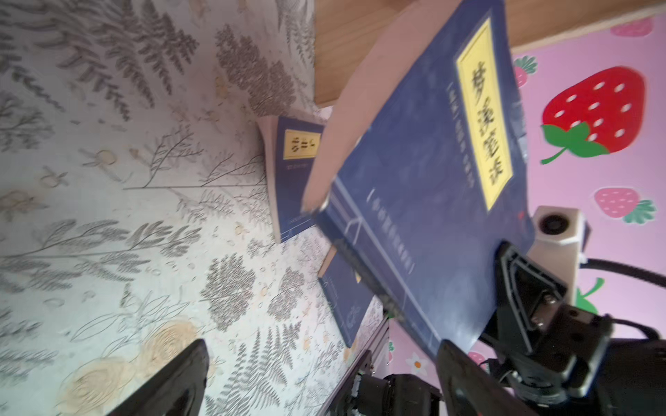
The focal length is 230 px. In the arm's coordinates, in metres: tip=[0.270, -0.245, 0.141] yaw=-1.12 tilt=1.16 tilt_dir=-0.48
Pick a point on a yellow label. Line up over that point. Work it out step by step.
Yellow label: pixel (477, 70)
Going straight down, the gripper lands at: (146, 311)
Error right in the picture ≈ 0.042 m
Error up in the picture ≈ 0.121 m
Picture right, in the arm's axes = (cos(yaw), sin(yaw)) = (cos(-1.12), sin(-1.12)) = (0.436, -0.900)
Picture up, in the arm's axes = (-sin(yaw), cos(yaw)) = (0.900, 0.436)
Move = error right × picture right + error up × picture up = 0.042 × (0.436, -0.900) + 0.121 × (0.900, 0.436) = (0.127, 0.015) m
Target = tip + move = (0.270, -0.245) + (0.127, 0.015) = (0.397, -0.230) m
Distance to move = √(0.127² + 0.015²) = 0.128 m
Lined up before moving (within 0.02 m)? 0.128 ≥ 0.02, so no
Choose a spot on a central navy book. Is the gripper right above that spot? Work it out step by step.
Central navy book: pixel (419, 213)
Going straight down, the gripper lands at: (146, 311)
Error right in the picture ≈ 0.025 m
Error up in the picture ≈ 0.054 m
Picture right, in the arm's axes = (cos(yaw), sin(yaw)) = (cos(-1.12), sin(-1.12)) = (0.436, -0.900)
Picture up, in the arm's axes = (-sin(yaw), cos(yaw)) = (0.900, 0.436)
Move = error right × picture right + error up × picture up = 0.025 × (0.436, -0.900) + 0.054 × (0.900, 0.436) = (0.059, 0.001) m
Target = tip + move = (0.270, -0.245) + (0.059, 0.001) = (0.329, -0.244) m
Distance to move = √(0.059² + 0.001²) = 0.059 m
Lined up (within 0.02 m)? 0.059 ≥ 0.02, so no
